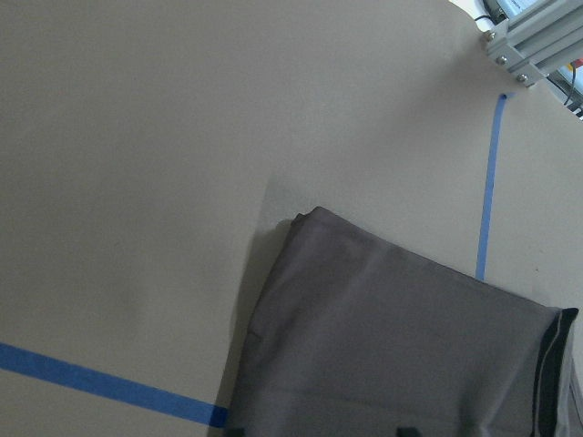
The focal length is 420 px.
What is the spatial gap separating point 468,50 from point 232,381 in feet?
1.22

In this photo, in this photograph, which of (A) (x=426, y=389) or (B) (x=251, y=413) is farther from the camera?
(A) (x=426, y=389)

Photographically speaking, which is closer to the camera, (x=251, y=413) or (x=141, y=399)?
(x=141, y=399)

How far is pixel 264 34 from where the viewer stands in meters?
0.30

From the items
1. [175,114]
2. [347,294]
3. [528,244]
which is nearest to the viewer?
[175,114]

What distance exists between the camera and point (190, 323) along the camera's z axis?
0.23 meters

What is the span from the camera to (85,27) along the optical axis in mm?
238

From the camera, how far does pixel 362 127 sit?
12.71 inches

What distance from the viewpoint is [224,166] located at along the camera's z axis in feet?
0.85

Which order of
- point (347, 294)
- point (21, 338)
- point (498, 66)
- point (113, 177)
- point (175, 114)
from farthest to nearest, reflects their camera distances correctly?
1. point (498, 66)
2. point (347, 294)
3. point (175, 114)
4. point (113, 177)
5. point (21, 338)

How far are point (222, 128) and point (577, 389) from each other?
38.2 cm

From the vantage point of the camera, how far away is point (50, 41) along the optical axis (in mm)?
227

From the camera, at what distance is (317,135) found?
0.986ft

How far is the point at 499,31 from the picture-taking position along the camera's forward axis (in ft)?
1.35

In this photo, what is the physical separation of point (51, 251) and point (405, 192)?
0.24 metres

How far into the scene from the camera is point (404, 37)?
1.217 ft

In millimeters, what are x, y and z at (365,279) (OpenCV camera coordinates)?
(51, 41, 291)

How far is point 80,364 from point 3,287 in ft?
0.16

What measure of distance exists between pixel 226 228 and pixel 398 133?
17.0cm

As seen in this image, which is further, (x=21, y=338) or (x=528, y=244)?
(x=528, y=244)

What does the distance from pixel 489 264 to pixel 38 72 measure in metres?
0.35

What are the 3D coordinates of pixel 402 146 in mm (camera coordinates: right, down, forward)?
(88, -60, 339)

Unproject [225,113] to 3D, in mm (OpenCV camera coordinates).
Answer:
(-42, -68, 269)
